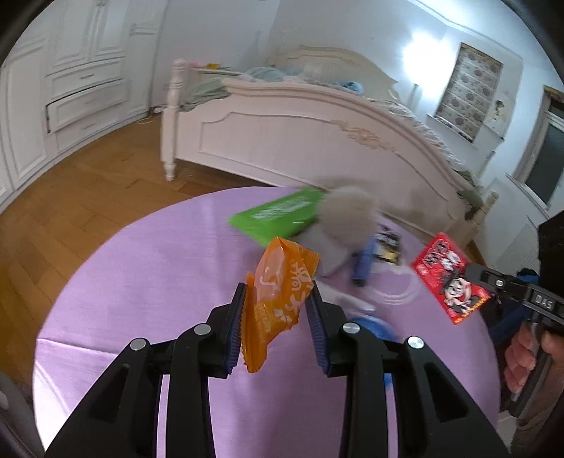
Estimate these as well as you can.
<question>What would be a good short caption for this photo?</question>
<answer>Robot grippers handling clutter in a bedroom</answer>
<question>What is the distance between the round purple rug at pixel <141, 275> and point <142, 308>, measured point to point?</question>
<answer>1.2 inches</answer>
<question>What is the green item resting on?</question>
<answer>The green item is on the round purple surface, next to other items in a pile.</answer>
<question>Estimate the true distance between the crinkled orange snack wrapper at pixel <279, 299> and the green pack at pixel <279, 217>.</question>
<answer>5.5 inches</answer>
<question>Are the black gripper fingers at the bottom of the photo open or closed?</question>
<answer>Partly open</answer>
<question>Could you check which is nearer to the camera, the crinkled orange snack wrapper at pixel <279, 299> or the round purple rug at pixel <141, 275>?</question>
<answer>The crinkled orange snack wrapper</answer>
